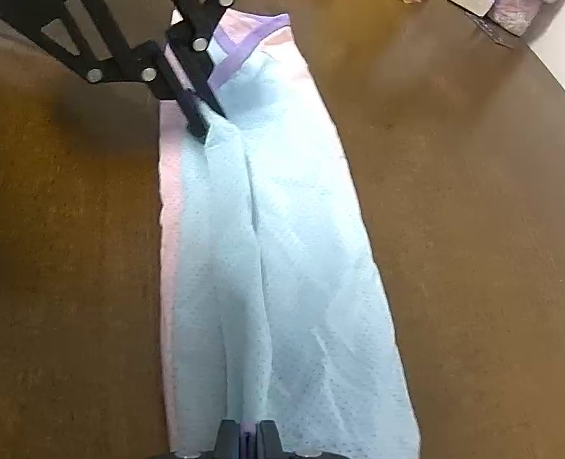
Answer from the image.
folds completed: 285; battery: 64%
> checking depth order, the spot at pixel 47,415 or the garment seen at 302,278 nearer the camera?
The spot at pixel 47,415
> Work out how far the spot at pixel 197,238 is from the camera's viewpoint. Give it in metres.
About 0.236 m
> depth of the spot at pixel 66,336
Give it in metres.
About 0.195 m
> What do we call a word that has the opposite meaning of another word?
A word with the opposite meaning is called an antonym.
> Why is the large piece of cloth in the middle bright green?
It isn't bright green; the cloth is mostly light blue.
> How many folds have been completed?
285 folds
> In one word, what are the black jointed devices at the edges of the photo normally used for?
Gripping
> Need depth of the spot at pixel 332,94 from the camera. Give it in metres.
About 0.385 m
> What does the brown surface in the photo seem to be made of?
It seems to be made of wood or a wood-like material.
